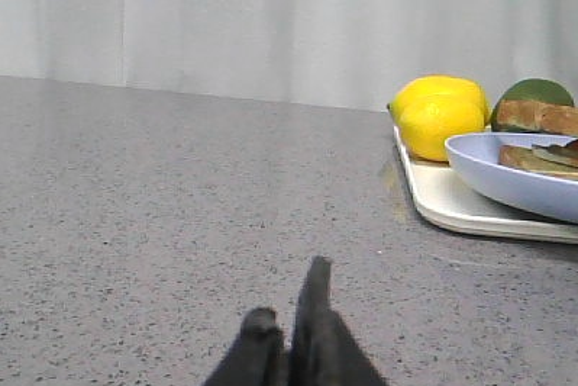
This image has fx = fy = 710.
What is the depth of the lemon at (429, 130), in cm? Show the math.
Physical span: about 6.3 cm
Opposite edges: (409, 149), (465, 99)
Span in pixels = sqrt((465 - 409)^2 + (149 - 99)^2) = 75 px
Depth = focal length * physical span / span in pixels = 710 * 6.3 / 75 = 59.6 cm
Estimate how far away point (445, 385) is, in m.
0.29
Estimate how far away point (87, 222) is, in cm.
42.6
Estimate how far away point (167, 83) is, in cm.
78.5
